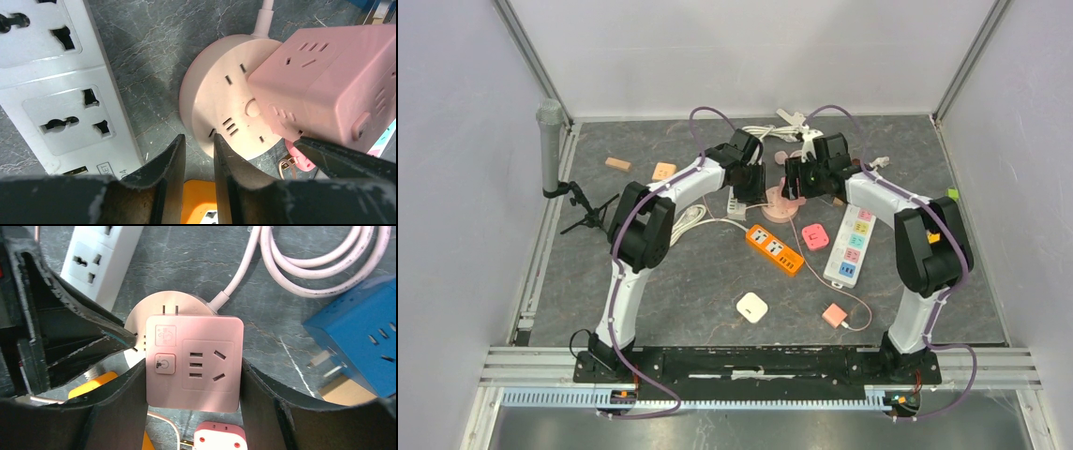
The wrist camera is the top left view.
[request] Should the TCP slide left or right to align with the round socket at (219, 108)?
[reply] right
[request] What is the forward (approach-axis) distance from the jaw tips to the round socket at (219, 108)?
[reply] 1cm
